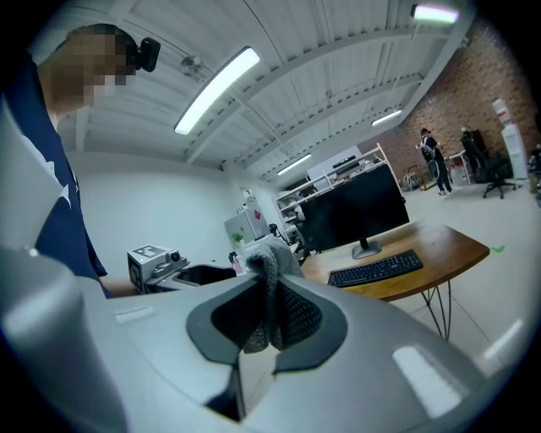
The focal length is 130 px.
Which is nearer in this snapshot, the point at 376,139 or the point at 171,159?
the point at 171,159

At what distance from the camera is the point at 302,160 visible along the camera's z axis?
3576 millimetres

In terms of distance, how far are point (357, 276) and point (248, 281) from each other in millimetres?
637

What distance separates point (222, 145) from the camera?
2.325 m

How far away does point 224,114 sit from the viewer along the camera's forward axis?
1539mm

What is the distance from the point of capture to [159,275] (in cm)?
15.7

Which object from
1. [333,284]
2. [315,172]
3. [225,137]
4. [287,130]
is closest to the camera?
[333,284]

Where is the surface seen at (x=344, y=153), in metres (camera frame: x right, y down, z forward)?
(2.468, -1.994, 3.752)

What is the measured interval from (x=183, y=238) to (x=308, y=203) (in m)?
1.711

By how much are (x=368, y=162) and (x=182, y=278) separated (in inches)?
186.28

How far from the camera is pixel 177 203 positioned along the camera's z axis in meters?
1.680

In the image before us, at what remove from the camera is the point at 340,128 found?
329.9 cm

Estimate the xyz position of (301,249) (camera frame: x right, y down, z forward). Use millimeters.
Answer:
(631, 776, 2600)

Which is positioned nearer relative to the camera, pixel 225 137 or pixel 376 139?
pixel 225 137

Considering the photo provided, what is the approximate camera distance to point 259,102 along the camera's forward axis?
1675mm

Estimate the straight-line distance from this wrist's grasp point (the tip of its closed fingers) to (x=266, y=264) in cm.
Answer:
1.9

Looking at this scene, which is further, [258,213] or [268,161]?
[268,161]

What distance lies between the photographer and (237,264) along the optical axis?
53.93 inches

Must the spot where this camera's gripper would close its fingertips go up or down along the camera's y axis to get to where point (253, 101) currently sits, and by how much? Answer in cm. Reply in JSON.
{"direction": "up", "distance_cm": 158.5}

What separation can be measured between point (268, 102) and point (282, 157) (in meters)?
2.128

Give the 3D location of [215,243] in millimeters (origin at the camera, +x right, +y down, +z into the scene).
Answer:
(-928, 521, 1970)

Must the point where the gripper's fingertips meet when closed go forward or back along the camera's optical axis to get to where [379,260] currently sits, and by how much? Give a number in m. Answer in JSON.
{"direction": "forward", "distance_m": 0.391}

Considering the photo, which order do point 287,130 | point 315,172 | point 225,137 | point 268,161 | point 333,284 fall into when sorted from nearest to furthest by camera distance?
1. point 333,284
2. point 225,137
3. point 287,130
4. point 268,161
5. point 315,172

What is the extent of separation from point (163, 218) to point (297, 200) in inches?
151.48

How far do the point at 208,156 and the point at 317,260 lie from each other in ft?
9.082

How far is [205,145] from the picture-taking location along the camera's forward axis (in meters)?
1.848

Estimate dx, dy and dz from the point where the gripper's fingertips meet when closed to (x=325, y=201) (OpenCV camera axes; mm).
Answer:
(358, -123, 691)
